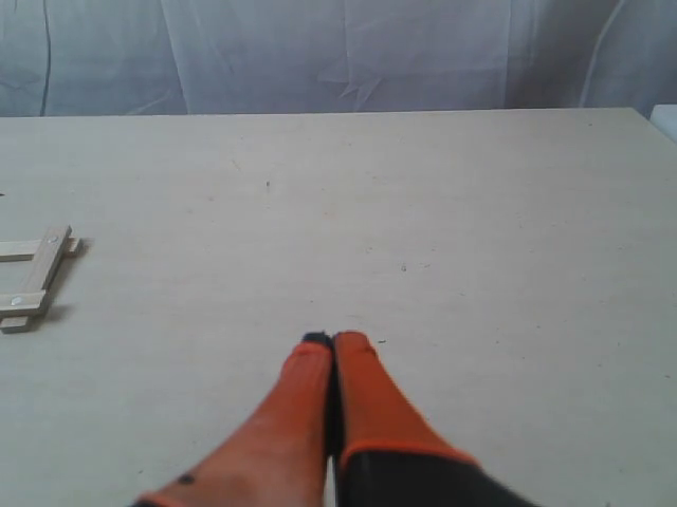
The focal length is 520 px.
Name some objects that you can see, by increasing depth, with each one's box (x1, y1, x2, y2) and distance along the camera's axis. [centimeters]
- wooden frame: [0, 226, 81, 333], 37.0 cm
- gray fabric curtain: [0, 0, 677, 115], 76.9 cm

